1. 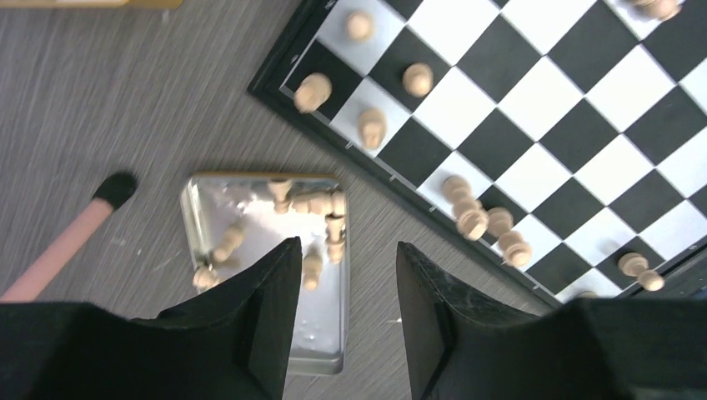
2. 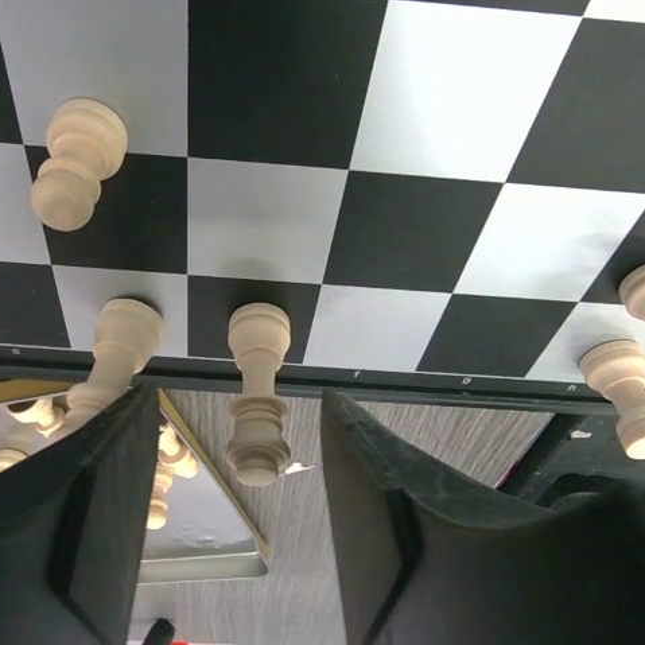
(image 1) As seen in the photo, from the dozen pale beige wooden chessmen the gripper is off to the left.
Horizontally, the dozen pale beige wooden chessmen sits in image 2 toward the left.
